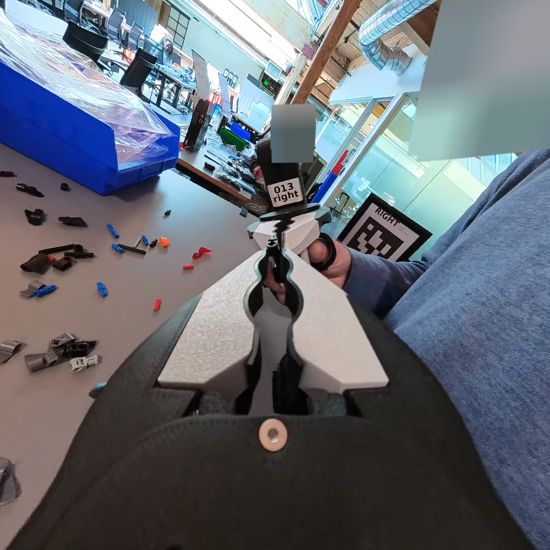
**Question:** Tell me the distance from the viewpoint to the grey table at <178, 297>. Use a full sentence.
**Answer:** The grey table at <178, 297> has a depth from the camera of 27.7 centimeters.

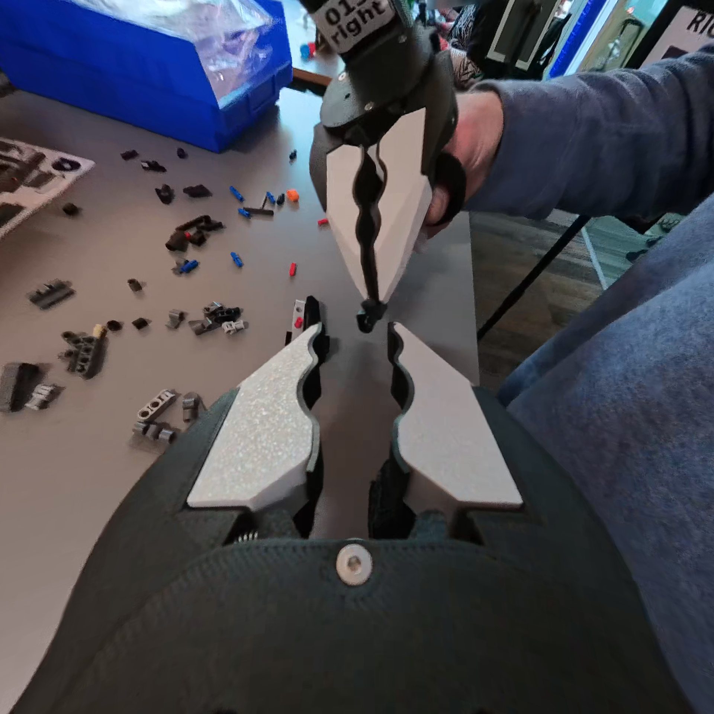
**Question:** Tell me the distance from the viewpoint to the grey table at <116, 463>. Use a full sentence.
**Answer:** The grey table at <116, 463> has a depth from the camera of 18.4 centimeters.

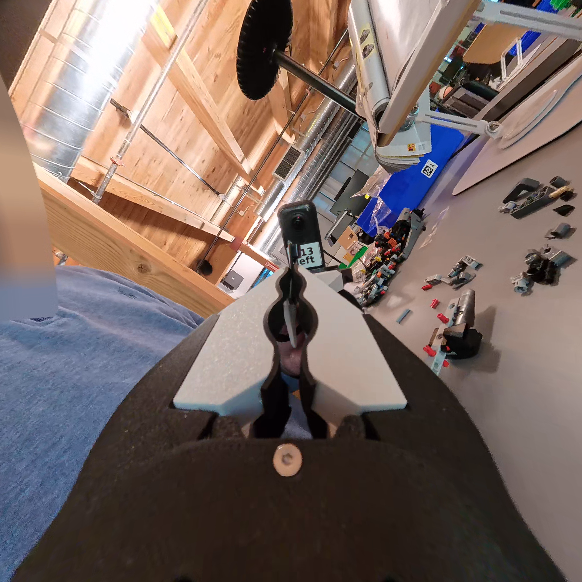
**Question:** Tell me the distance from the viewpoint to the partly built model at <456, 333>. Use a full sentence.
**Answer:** The partly built model at <456, 333> has a depth from the camera of 17.7 centimeters.

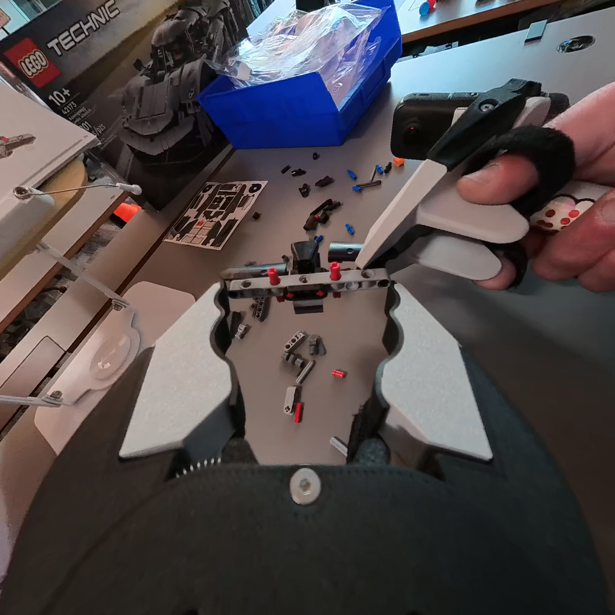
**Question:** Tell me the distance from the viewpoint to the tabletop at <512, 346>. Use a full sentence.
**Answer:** The tabletop at <512, 346> has a depth from the camera of 18.9 centimeters.

